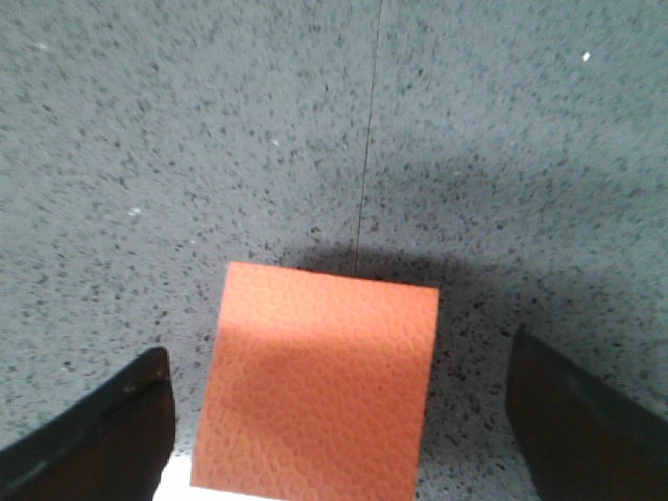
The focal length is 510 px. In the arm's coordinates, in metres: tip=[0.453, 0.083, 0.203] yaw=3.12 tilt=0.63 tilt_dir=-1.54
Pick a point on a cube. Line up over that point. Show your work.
Cube: pixel (318, 381)
Spot straight below the gripper: (347, 380)
Error right in the image ≈ -0.008 m
Error up in the image ≈ -0.001 m
Image right, in the arm's axes = (cos(yaw), sin(yaw)) = (cos(3.12), sin(3.12)) = (-1.000, 0.022)
Image up, in the arm's axes = (-sin(yaw), cos(yaw)) = (-0.022, -1.000)
Move = error right × image right + error up × image up = -0.008 × (-1.000, 0.022) + (-0.001) × (-0.022, -1.000) = (0.008, 0.001) m
Goal = tip + move = (0.453, 0.083) + (0.008, 0.001) = (0.461, 0.084) m
Distance to move = √(0.008² + 0.001²) = 0.008 m
Lined up before moving (within 0.02 m)? 0.008 < 0.02, so yes
